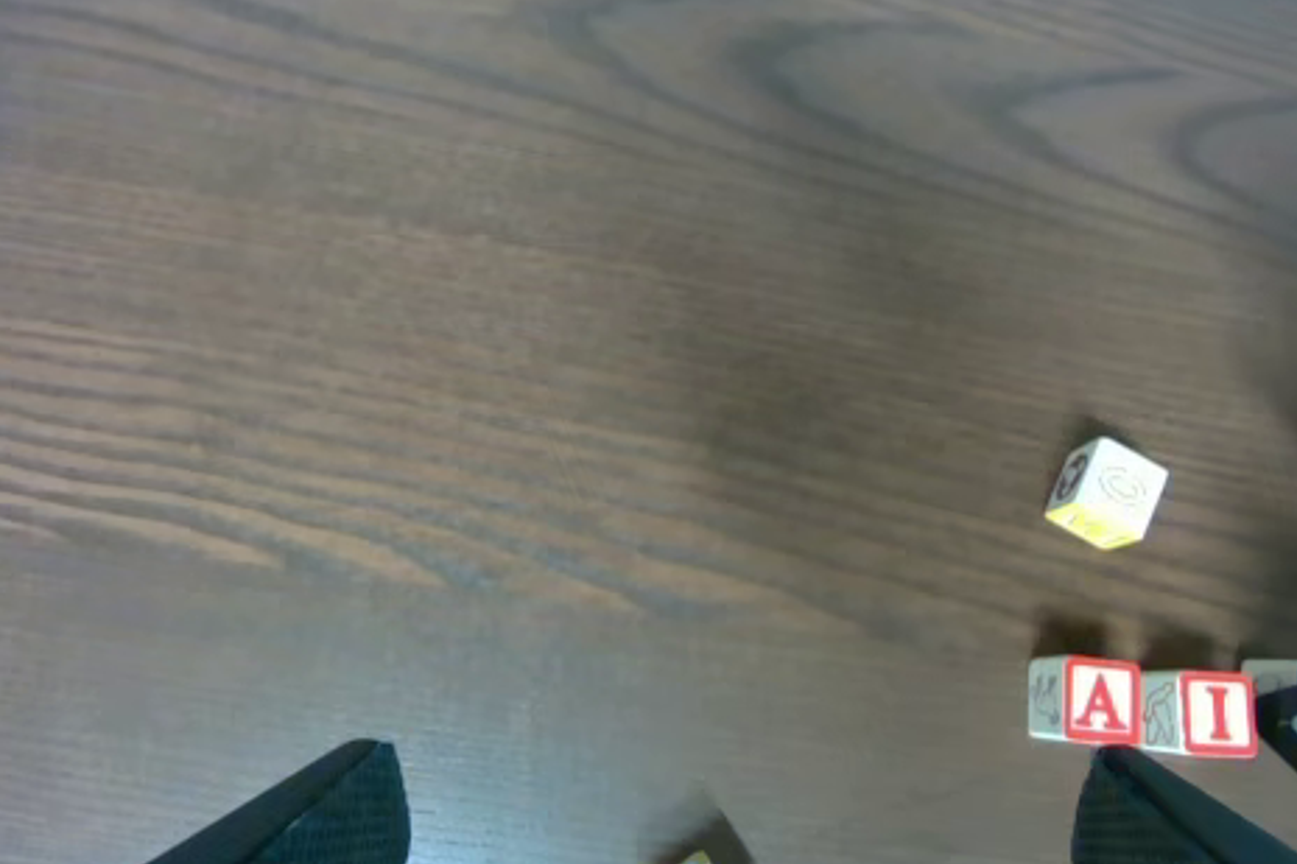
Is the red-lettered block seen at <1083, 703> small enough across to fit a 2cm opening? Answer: No.
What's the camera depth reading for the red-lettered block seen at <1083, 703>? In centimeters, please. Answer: 32.5cm.
